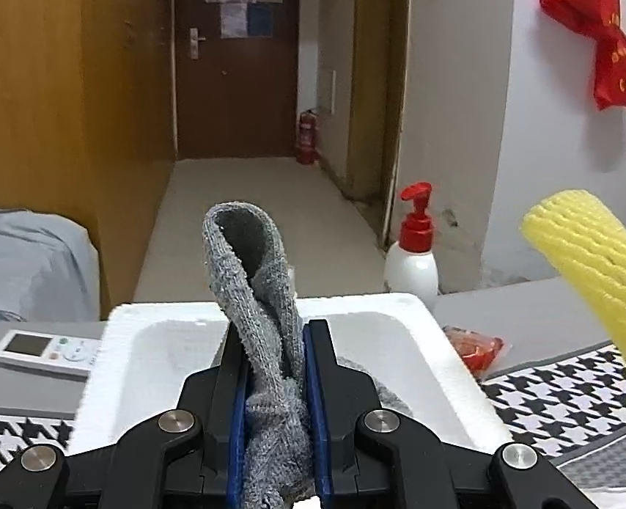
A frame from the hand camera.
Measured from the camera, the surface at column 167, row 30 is 113.7 in away.
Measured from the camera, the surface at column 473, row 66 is 55.1 in away.
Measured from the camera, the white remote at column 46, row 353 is 15.4 in away.
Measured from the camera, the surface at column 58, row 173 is 46.4 in away.
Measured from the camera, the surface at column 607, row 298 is 5.8 in away.
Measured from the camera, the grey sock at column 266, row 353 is 3.7 in away.
